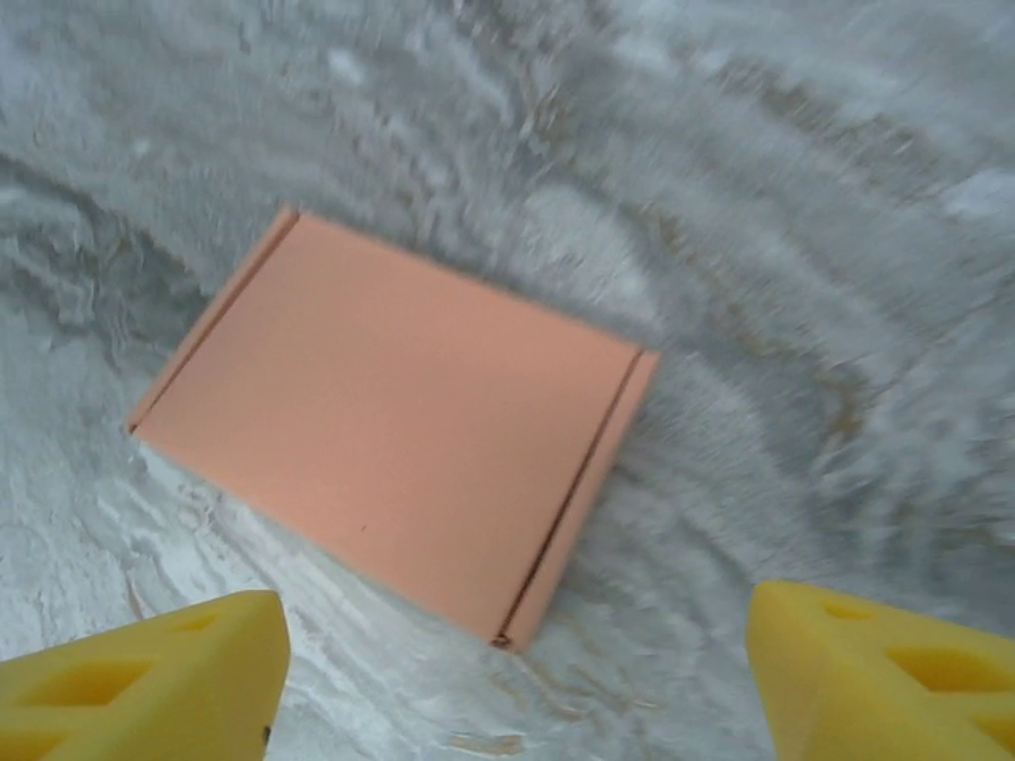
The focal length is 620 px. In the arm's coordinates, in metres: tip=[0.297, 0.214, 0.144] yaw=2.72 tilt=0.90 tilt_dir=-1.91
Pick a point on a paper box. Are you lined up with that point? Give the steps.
Paper box: pixel (398, 413)
Where the gripper would land, going straight down: (555, 650)
Error right in the picture ≈ -0.045 m
Error up in the picture ≈ 0.070 m
Picture right, in the arm's axes = (cos(yaw), sin(yaw)) = (cos(2.72), sin(2.72)) = (-0.912, 0.409)
Picture up, in the arm's axes = (-sin(yaw), cos(yaw)) = (-0.409, -0.912)
Move = error right * picture right + error up * picture up = -0.045 * (-0.912, 0.409) + 0.070 * (-0.409, -0.912) = (0.012, -0.082) m
Goal = tip + move = (0.297, 0.214) + (0.012, -0.082) = (0.309, 0.132) m
Length of the move = sqrt(0.012^2 + (-0.082)^2) = 0.083 m
Lined up (within 0.02 m)? 0.083 >= 0.02, so no
